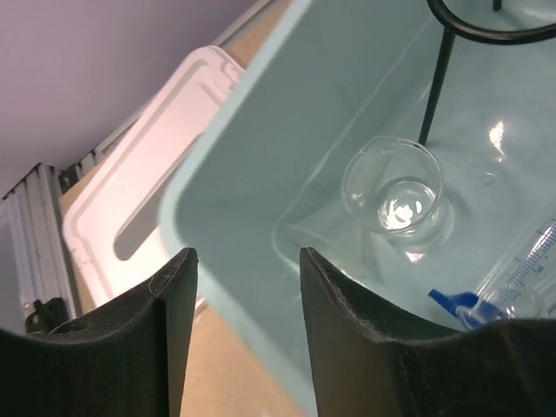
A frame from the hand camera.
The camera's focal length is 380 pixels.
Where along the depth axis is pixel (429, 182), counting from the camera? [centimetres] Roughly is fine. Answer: 28 cm.
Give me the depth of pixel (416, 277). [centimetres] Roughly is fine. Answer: 27 cm.
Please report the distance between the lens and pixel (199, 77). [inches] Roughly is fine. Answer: 16 in.
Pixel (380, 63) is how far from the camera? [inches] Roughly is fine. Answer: 10 in.
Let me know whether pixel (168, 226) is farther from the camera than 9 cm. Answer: Yes.
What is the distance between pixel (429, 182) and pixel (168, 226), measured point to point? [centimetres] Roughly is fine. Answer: 19 cm.
